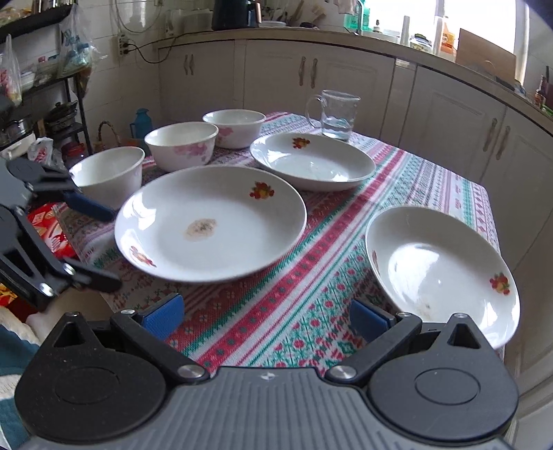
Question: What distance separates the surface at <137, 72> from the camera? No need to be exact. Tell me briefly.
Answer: Approximately 134 cm.

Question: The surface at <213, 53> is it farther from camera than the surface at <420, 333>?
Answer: Yes

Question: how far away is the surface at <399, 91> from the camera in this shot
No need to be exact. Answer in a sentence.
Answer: It's roughly 78 cm from the lens.

